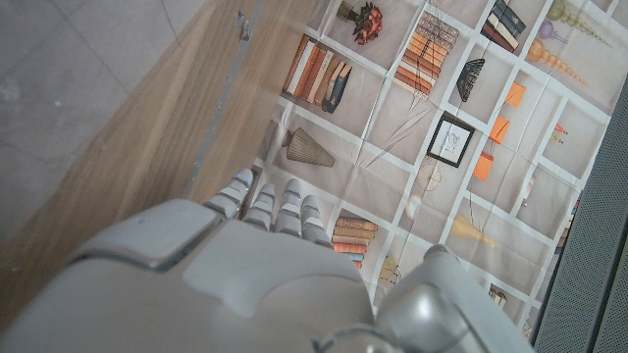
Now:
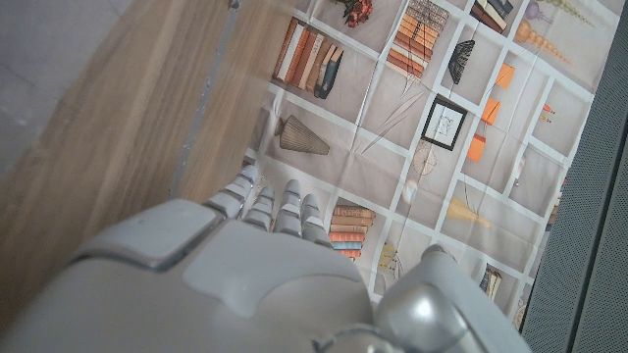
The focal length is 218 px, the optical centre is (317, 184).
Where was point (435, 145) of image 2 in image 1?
[440, 162]
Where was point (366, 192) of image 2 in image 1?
[369, 205]
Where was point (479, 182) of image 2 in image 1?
[485, 201]
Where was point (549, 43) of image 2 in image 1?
[564, 63]
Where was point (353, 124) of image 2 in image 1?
[359, 137]
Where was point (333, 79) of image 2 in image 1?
[340, 94]
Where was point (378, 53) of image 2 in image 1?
[386, 70]
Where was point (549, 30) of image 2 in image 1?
[564, 50]
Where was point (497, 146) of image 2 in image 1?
[505, 165]
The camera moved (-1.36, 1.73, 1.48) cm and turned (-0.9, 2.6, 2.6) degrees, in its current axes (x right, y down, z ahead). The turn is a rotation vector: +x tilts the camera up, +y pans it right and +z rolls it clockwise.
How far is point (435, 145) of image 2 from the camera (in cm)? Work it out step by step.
Same point in image 1: (440, 162)
Lens distortion: small
Without the rotation = (440, 162) rotated by (0.9, -2.6, -2.6) degrees = (426, 154)
Parallax in x = 426 - 435 = -9 px, too small to triangulate
Estimated depth: about 56.8 cm
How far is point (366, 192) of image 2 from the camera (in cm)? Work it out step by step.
Same point in image 1: (369, 205)
Lens distortion: small
Without the rotation = (369, 205) rotated by (0.9, -2.6, -2.6) degrees = (359, 199)
Parallax in x = 359 - 366 = -7 px, too small to triangulate
Estimated depth: about 55.2 cm
